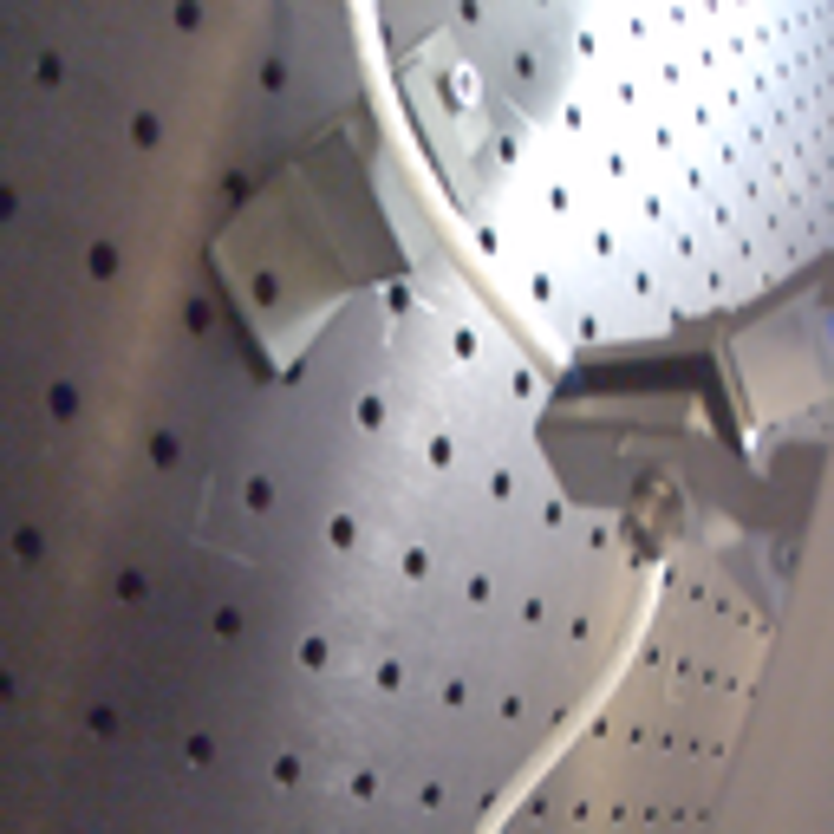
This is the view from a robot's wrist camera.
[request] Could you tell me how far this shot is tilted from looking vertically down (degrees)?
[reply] Roughly 35°
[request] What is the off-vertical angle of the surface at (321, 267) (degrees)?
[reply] Roughly 89°
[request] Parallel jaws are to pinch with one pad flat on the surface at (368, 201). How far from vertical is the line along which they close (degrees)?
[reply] Roughly 85°
